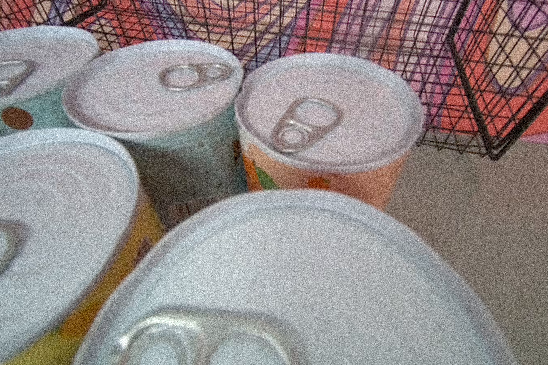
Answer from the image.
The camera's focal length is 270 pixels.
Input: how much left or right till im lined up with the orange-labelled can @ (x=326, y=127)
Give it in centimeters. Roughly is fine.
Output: 2 to the right
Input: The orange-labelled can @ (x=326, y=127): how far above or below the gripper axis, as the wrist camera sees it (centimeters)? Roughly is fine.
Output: 5 up
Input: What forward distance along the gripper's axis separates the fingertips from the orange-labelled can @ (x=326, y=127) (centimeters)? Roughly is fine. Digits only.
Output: 4
